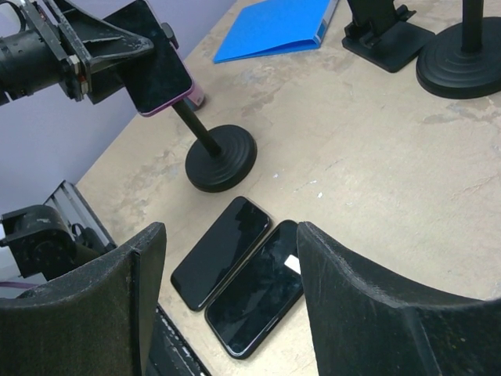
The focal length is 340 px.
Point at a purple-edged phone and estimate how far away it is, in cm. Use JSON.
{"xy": [156, 77], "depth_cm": 38.2}
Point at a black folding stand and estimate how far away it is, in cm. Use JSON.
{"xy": [383, 39], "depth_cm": 46.3}
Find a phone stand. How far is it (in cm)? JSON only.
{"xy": [476, 59], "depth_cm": 36.7}
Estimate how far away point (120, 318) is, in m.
0.09
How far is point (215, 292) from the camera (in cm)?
40.2
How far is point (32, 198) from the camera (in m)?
0.69
